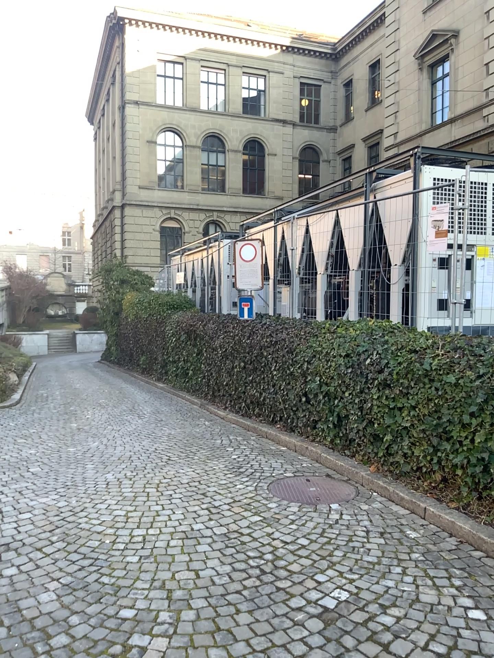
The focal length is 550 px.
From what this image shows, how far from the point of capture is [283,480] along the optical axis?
470 cm

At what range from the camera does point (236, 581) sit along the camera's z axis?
3.06 m

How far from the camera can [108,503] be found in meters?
4.16

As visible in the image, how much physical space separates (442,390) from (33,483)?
335cm

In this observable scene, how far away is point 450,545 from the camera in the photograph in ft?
11.2

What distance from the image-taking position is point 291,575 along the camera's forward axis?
3.11 m

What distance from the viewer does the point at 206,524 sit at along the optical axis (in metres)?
3.81

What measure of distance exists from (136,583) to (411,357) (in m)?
2.74

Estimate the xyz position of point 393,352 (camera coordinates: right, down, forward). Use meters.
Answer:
(1.28, 0.26, 4.78)

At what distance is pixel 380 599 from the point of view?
9.40 feet

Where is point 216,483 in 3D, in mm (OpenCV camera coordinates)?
(-250, 1357, 4633)

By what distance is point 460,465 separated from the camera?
3922 mm

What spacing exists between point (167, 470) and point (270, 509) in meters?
1.24

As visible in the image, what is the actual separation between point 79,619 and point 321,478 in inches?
100

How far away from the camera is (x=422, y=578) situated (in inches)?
120

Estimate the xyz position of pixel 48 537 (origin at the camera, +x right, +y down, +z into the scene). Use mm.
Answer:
(-1282, 1403, 3590)
